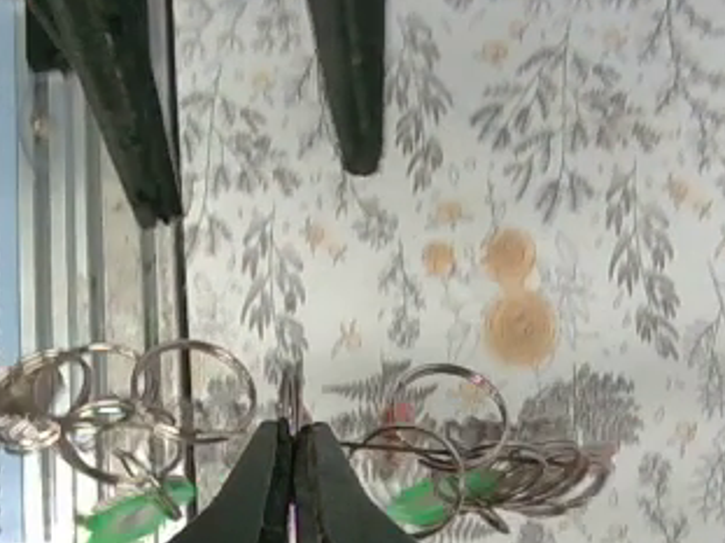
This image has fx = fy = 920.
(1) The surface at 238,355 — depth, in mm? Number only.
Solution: 497
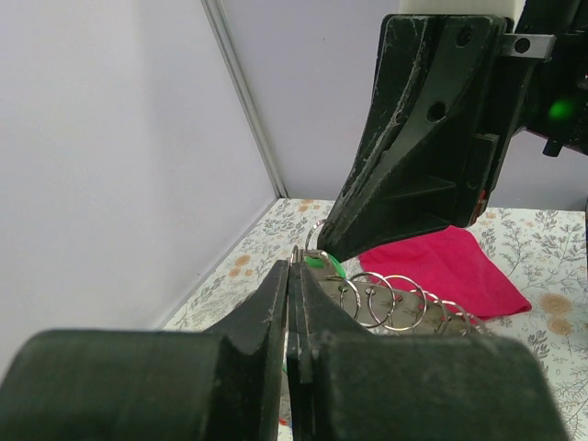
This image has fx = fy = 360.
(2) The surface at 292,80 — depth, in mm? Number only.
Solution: 847
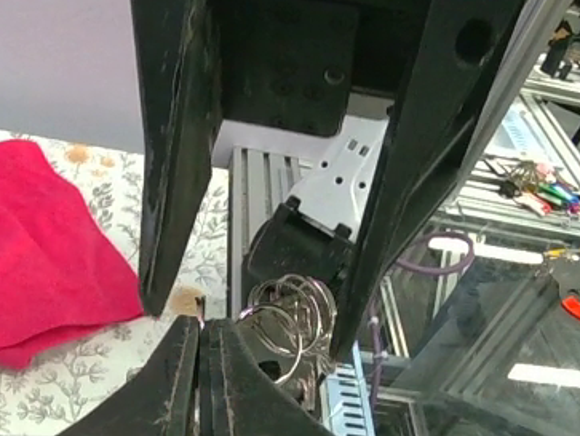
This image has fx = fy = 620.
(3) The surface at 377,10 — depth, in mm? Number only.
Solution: 173
